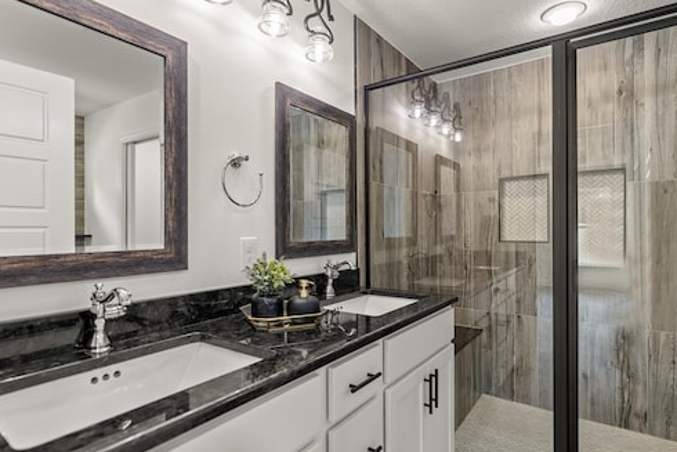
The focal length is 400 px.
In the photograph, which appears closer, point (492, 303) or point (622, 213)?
point (622, 213)

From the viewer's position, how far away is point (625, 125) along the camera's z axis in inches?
69.9

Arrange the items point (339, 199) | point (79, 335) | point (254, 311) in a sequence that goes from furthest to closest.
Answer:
point (339, 199) > point (254, 311) > point (79, 335)

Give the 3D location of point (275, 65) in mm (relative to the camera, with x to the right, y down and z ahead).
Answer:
(-274, -696, 1730)

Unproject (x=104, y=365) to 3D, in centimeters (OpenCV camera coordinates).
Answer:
(-59, 35, 100)

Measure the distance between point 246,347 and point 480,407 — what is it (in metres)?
1.58

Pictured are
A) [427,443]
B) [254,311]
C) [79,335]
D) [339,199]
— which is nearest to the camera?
[79,335]

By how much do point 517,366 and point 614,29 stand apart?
159 centimetres

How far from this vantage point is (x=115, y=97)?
1.20 meters

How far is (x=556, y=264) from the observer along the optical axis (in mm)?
1778

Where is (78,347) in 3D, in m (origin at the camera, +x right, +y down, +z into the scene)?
(-0.69, 0.32, 1.05)

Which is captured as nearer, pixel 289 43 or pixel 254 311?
pixel 254 311

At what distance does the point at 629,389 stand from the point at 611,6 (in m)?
1.96

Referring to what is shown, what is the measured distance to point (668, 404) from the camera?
1767mm

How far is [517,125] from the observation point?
78.4 inches

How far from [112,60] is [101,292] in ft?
2.26

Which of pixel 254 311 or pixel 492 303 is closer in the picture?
pixel 254 311

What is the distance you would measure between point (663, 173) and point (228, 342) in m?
1.91

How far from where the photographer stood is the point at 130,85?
1.24 meters

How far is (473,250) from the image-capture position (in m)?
2.15

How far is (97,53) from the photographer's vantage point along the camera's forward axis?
116cm

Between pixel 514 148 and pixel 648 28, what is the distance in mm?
670

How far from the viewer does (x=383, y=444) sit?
136 centimetres
